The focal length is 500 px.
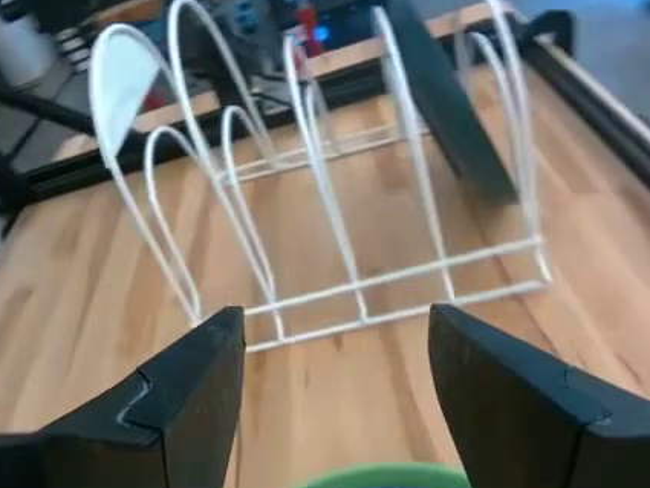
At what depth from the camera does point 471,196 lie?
0.470m

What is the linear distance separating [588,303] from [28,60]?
14.244 feet

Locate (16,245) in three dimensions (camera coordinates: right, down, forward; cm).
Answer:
(-41.1, 0.2, 63.8)

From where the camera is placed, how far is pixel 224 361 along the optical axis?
85mm

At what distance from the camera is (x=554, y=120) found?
20.54 inches

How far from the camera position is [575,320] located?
0.354 m

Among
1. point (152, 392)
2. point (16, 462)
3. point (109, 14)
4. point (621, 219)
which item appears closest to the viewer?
point (16, 462)

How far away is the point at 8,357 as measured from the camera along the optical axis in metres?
0.485

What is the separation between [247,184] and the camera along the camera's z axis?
59.2 cm

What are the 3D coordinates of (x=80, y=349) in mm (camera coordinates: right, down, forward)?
(-235, 101, 465)

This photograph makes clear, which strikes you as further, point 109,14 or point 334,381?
point 109,14

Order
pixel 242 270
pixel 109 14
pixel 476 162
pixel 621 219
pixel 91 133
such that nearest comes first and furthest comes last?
1. pixel 476 162
2. pixel 621 219
3. pixel 242 270
4. pixel 91 133
5. pixel 109 14

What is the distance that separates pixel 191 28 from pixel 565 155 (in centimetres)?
42.7

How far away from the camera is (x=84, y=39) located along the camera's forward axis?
1774 millimetres

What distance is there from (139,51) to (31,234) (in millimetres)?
373

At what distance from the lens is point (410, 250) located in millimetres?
442

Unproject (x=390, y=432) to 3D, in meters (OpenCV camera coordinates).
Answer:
(0.044, 0.125, 0.330)

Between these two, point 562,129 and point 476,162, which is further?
point 562,129

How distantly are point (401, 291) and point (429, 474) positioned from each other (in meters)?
0.168

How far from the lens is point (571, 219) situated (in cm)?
42.1

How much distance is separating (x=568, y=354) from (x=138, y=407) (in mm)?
337

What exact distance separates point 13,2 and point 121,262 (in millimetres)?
1563
